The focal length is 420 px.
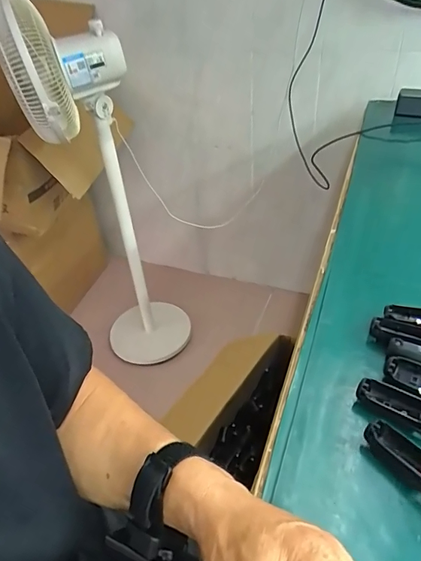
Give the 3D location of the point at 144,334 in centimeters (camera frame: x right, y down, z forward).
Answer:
(-23.4, 19.1, 149.2)

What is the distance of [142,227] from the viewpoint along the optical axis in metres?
1.705

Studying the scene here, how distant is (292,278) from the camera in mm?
1576

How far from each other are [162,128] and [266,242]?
21.67 inches

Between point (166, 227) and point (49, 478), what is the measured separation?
1.404 m

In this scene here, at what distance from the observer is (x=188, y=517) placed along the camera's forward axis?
0.287m

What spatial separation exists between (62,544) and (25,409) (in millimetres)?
111

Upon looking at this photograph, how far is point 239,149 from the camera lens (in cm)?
136.9

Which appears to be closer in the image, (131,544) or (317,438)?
(131,544)

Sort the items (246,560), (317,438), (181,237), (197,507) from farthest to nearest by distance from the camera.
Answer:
1. (181,237)
2. (317,438)
3. (197,507)
4. (246,560)

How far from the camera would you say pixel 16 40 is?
763 mm

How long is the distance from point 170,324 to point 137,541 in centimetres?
121.2

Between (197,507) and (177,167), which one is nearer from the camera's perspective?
(197,507)

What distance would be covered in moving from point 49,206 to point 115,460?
1.046 metres

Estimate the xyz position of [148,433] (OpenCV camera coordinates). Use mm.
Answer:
(-50, 124, 341)

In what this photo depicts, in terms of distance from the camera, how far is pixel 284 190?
4.434 feet

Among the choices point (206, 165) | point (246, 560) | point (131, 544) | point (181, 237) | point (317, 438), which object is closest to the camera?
point (246, 560)

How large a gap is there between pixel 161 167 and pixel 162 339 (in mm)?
628

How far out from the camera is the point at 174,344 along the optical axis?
1.485m

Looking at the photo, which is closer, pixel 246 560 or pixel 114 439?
pixel 246 560

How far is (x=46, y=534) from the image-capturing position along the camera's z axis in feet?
0.959

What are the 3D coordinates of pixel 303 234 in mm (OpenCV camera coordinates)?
(312, -155, 1418)

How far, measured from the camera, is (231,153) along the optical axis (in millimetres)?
1394
